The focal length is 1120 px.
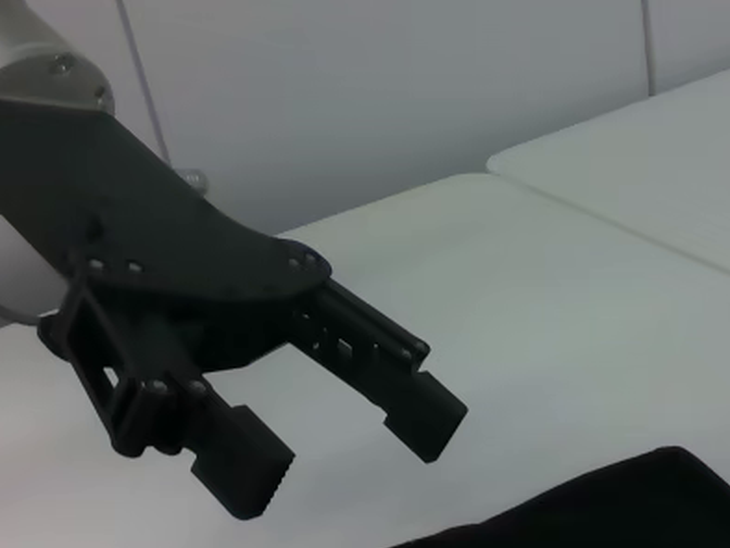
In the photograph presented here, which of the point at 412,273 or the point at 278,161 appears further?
the point at 278,161

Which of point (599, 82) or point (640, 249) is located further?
point (599, 82)

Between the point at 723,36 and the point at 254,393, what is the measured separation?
0.54 metres

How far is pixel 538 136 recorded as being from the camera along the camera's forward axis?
0.87m

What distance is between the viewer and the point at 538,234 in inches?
27.15

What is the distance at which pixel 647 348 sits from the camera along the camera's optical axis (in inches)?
21.16

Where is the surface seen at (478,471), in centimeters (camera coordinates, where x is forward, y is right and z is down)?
(47.5, 4.8, 8.4)

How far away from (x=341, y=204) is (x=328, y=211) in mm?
11

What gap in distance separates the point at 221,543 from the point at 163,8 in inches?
15.15

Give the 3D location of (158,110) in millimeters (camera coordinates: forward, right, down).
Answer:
(741, -134, -107)

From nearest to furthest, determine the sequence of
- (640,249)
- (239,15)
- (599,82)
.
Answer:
(640,249) → (239,15) → (599,82)

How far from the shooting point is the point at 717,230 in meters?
0.64

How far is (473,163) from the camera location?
2.781 feet

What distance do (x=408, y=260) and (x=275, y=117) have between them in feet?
0.51

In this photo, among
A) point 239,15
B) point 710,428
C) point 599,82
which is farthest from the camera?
point 599,82

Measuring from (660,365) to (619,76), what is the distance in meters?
0.41

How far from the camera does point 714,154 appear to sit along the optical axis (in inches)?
29.47

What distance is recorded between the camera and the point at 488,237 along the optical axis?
700 mm

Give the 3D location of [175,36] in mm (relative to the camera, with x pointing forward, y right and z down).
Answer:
(730, -121, -153)

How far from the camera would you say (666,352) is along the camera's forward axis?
0.53m

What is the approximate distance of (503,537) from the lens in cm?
40.3

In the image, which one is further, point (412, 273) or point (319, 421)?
point (412, 273)

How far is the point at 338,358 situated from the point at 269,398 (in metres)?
0.23
